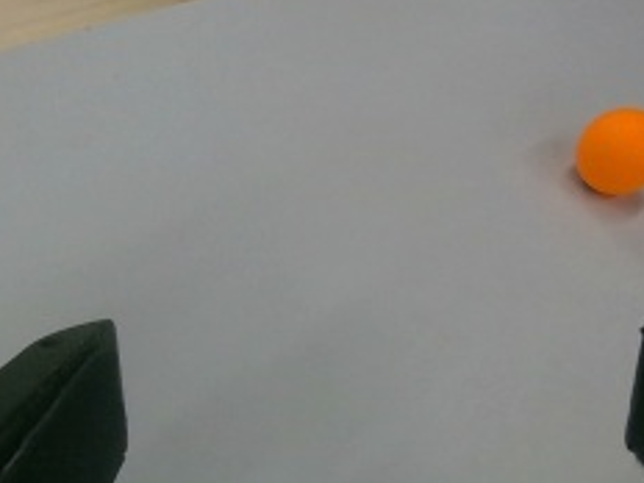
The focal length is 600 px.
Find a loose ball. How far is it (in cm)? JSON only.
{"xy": [620, 151], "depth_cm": 27.1}
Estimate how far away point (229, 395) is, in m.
0.212
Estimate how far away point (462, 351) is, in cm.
23.5
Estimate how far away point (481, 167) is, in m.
0.298
